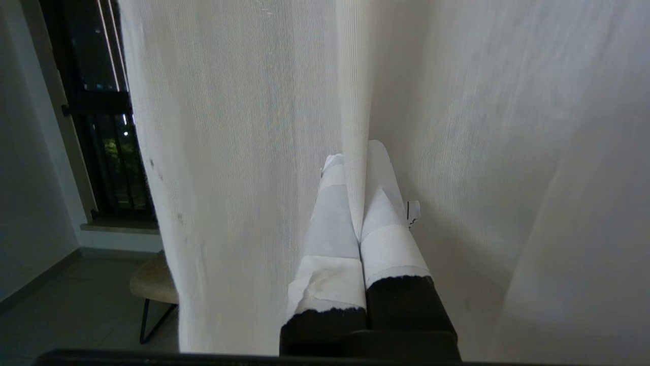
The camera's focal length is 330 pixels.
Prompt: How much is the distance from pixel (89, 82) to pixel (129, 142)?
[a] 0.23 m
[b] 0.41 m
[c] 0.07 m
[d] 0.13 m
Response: b

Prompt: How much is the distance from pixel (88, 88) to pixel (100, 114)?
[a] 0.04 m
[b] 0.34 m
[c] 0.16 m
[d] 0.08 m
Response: c

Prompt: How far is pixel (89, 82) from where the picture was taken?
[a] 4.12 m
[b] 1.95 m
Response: b

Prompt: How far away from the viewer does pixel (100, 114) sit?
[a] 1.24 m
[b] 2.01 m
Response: b

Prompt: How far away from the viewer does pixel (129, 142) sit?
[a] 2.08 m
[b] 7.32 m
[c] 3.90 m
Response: a

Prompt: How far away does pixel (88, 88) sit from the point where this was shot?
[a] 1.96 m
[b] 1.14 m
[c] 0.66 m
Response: a

